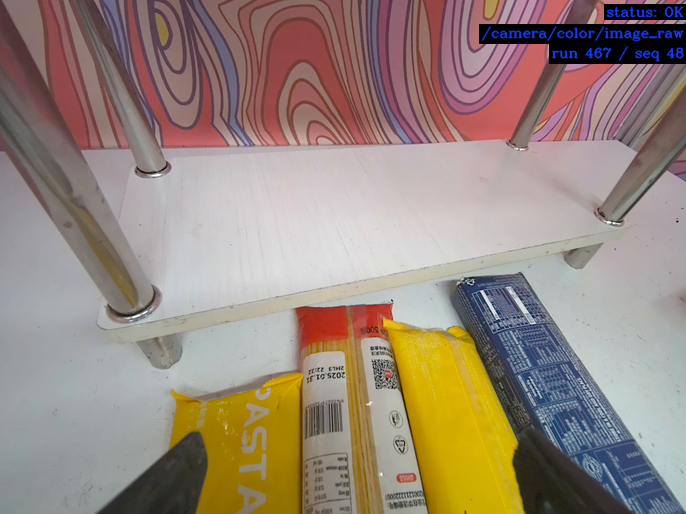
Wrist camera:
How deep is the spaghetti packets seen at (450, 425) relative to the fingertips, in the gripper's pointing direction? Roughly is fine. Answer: 9 cm.
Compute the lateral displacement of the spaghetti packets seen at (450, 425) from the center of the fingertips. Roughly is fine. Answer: Right: 7 cm.
